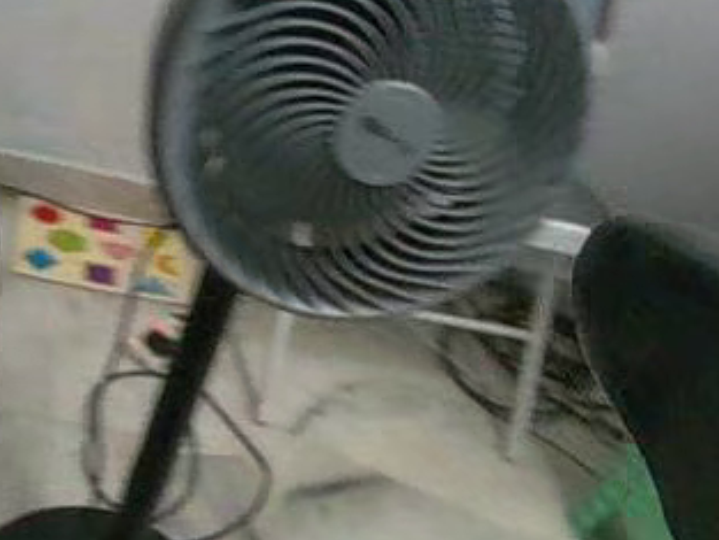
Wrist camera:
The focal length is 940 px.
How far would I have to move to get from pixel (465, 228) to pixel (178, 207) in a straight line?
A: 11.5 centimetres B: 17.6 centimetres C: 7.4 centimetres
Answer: B
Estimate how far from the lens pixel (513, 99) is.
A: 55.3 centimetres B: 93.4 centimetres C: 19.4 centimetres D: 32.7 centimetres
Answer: A
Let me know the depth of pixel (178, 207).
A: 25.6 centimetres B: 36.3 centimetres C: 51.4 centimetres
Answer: C
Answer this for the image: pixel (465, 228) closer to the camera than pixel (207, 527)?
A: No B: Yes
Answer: B
